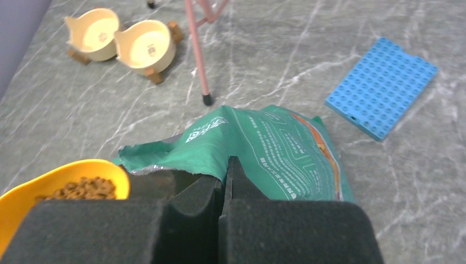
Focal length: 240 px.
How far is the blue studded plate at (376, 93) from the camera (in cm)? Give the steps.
Physical size ≈ 12.8 cm
Edges: (355, 65), (408, 108)
Size in pixels = √((408 - 355)² + (108 - 65)²) = 68 px
Distance = focal length × physical size / size in pixels = 240 × 12.8 / 68 = 45.2 cm
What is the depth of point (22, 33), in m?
0.667
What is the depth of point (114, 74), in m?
0.593
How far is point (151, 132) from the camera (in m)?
0.532
